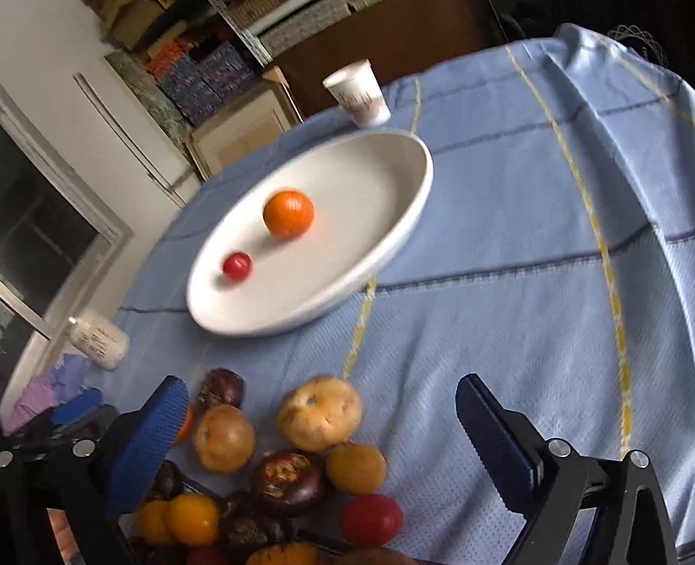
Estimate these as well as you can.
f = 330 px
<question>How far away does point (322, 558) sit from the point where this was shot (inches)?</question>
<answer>around 4.4 inches</answer>
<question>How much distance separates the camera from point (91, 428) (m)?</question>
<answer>around 0.156 metres</answer>
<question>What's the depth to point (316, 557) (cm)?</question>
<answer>around 10.9 centimetres</answer>
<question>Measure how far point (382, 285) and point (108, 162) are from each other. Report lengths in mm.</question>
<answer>around 1554 millimetres</answer>
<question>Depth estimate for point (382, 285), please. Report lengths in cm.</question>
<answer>around 23.0 centimetres</answer>
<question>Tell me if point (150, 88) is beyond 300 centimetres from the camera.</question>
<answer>no</answer>
